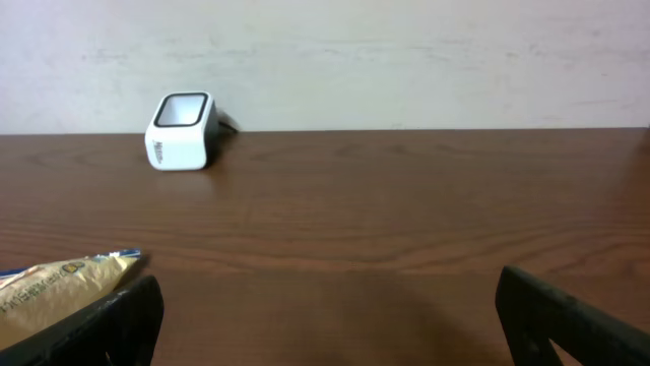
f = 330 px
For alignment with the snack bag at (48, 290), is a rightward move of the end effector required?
no
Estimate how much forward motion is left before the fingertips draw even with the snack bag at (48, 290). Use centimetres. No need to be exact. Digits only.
12
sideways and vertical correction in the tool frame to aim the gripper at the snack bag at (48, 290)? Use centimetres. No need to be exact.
left 21 and down 11
